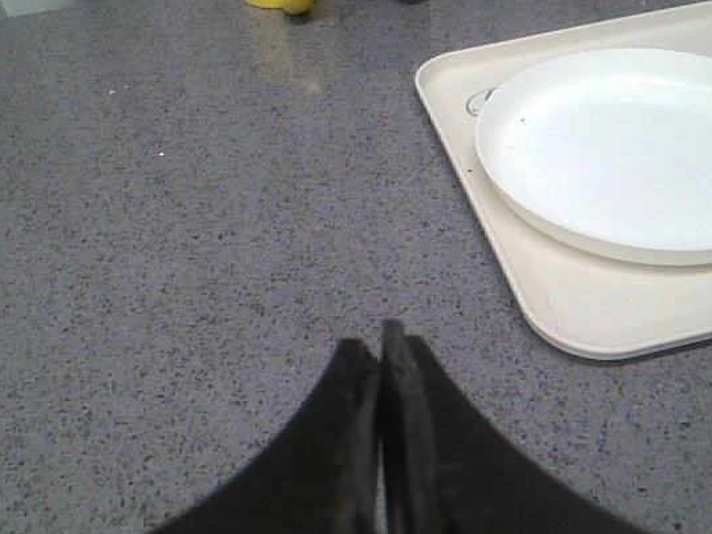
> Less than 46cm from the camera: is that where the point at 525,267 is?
Yep.
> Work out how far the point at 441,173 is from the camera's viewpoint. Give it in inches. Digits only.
14.9
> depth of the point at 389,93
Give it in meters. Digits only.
0.447
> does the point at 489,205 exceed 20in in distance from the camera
Nope.
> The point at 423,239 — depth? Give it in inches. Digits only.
13.5
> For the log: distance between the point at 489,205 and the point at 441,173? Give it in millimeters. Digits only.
41
